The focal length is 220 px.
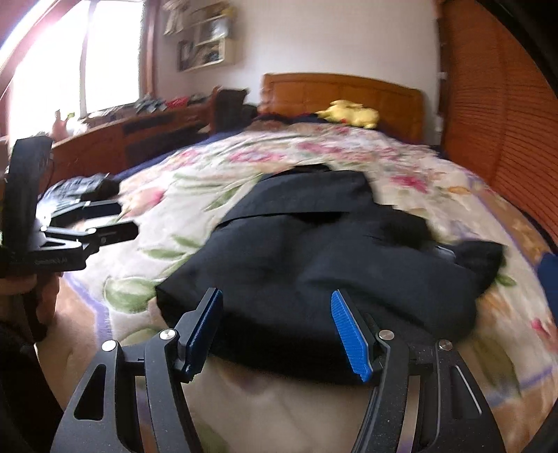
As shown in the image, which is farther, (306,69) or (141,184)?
(306,69)

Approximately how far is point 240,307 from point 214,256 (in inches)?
2.07

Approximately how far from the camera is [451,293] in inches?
4.62

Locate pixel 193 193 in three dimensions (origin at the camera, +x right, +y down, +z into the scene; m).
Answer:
(-0.205, -0.105, 0.497)

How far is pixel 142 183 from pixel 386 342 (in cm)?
73.7

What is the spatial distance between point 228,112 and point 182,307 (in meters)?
1.458

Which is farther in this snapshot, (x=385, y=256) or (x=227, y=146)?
(x=227, y=146)

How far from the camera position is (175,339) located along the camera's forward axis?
0.067 meters

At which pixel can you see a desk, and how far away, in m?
(140, 132), 1.067 m

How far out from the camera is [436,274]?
134 millimetres

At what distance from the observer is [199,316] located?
83mm

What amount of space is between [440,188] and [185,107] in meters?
1.766

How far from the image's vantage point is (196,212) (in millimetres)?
417

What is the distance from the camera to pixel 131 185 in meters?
0.573

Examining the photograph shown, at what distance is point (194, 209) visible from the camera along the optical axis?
0.429m

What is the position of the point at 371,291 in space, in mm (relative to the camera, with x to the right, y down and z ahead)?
(65, 37, 135)

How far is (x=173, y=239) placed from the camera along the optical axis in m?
0.335
